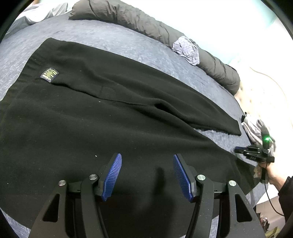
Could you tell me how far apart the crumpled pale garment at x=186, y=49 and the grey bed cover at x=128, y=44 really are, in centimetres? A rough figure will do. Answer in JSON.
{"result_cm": 58}

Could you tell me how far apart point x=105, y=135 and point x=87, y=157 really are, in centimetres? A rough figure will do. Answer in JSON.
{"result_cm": 4}

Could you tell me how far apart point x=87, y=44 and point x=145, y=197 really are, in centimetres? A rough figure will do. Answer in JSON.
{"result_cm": 41}

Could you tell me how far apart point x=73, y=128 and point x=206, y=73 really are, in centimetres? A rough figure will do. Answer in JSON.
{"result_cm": 111}

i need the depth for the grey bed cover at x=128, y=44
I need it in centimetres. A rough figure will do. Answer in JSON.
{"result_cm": 39}

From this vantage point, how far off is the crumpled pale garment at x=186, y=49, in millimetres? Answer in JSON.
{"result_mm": 720}

